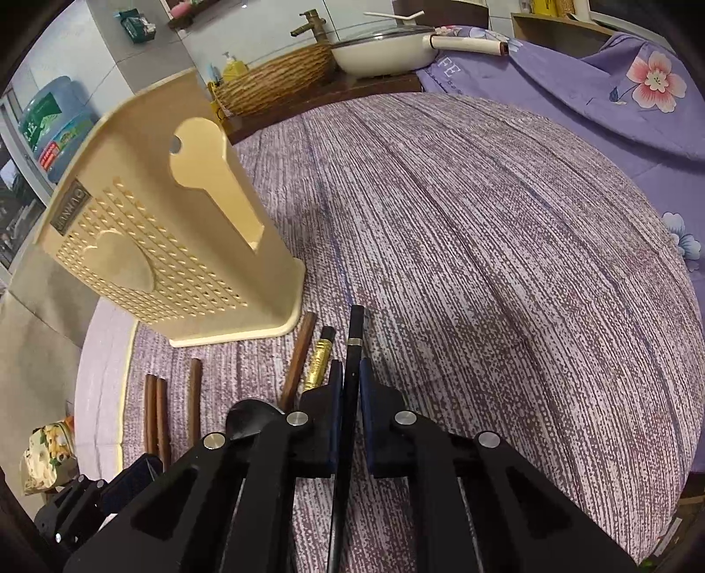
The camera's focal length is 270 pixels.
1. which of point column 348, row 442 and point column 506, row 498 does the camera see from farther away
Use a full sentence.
Of point column 348, row 442 and point column 506, row 498, the one sitting further away is point column 348, row 442.
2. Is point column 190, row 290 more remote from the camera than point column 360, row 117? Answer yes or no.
no
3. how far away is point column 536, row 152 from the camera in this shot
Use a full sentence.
From the look of it, point column 536, row 152 is 19.8 centimeters from the camera.
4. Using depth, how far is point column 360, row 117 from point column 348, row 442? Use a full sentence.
The vector from point column 360, row 117 to point column 348, row 442 has a length of 41.7 centimeters.
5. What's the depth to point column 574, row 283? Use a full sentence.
The distance between the lens and point column 574, row 283 is 12.4 centimeters.
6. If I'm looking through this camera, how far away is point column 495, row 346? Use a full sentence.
Point column 495, row 346 is at a depth of 12.4 centimeters.
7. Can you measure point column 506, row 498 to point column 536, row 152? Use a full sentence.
Point column 536, row 152 lies at a distance from point column 506, row 498 of about 28.9 centimeters.
